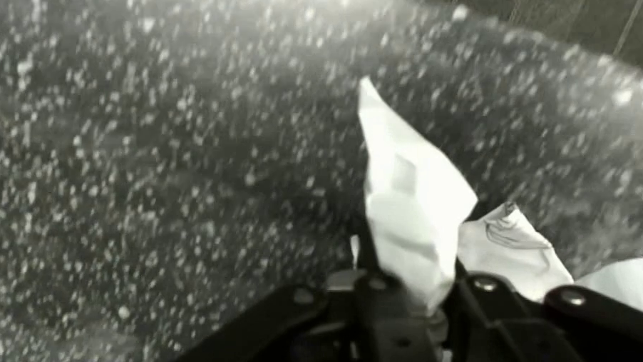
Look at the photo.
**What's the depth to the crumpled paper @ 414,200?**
13.8 centimetres

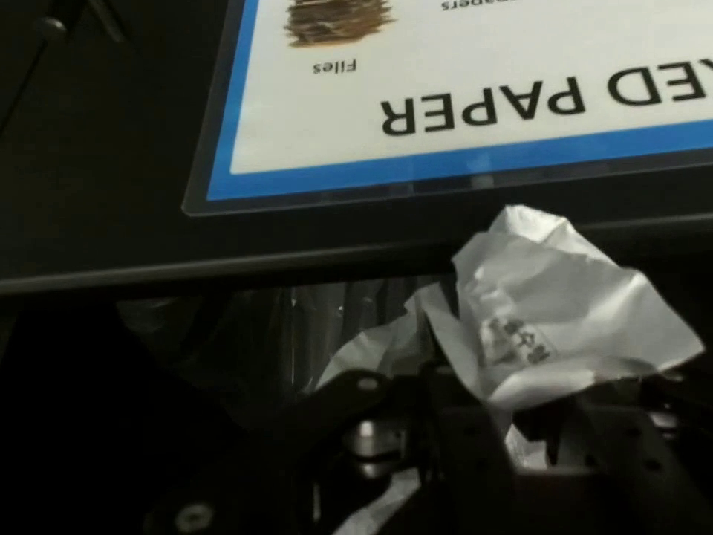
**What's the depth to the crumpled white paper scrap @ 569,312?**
12.5 centimetres

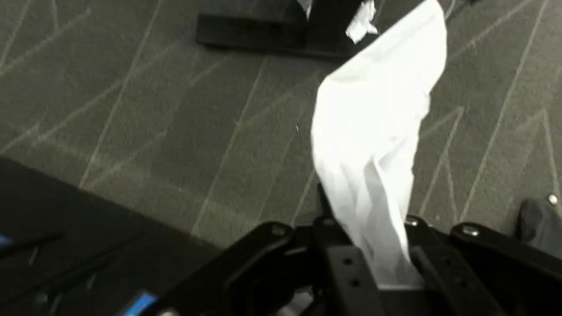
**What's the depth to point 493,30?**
97.5 centimetres

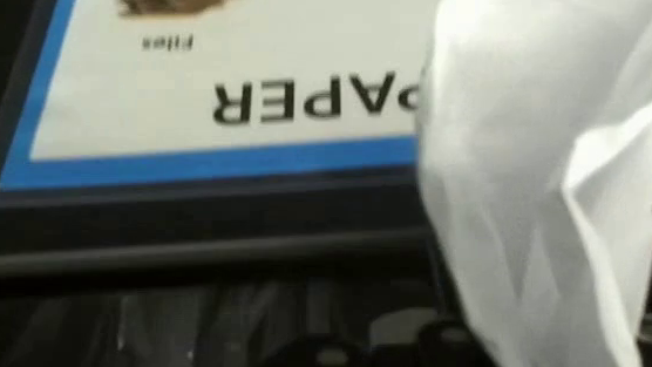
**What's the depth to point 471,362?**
12.1 centimetres

